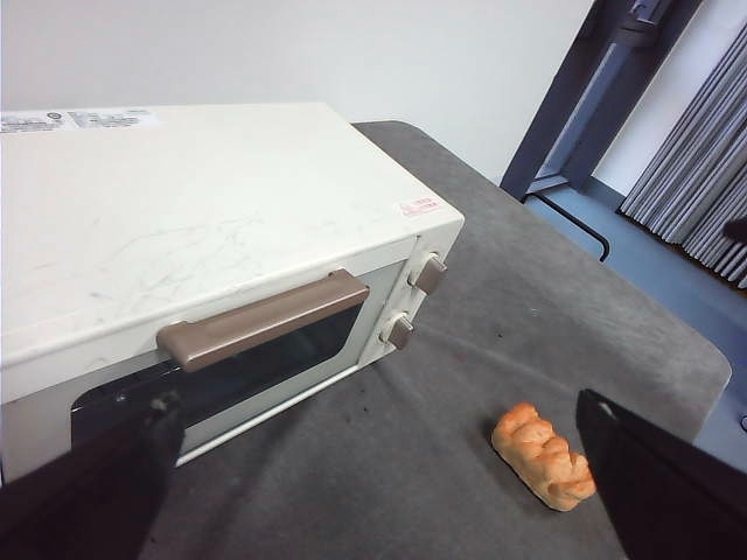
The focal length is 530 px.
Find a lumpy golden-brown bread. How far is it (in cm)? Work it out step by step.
Position in the image: (542, 455)
Edge pixels: (521, 481), (564, 438)
Size in pixels = √((564 - 521)² + (481 - 438)²) = 61 px
True size ≈ 5.9 cm
Depth = focal length × true size / size in pixels = 530 × 5.9 / 61 = 51.3 cm
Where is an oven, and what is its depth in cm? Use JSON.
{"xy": [211, 223], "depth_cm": 33.4}
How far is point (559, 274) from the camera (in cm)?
87.6
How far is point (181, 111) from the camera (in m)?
0.430
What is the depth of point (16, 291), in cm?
24.8
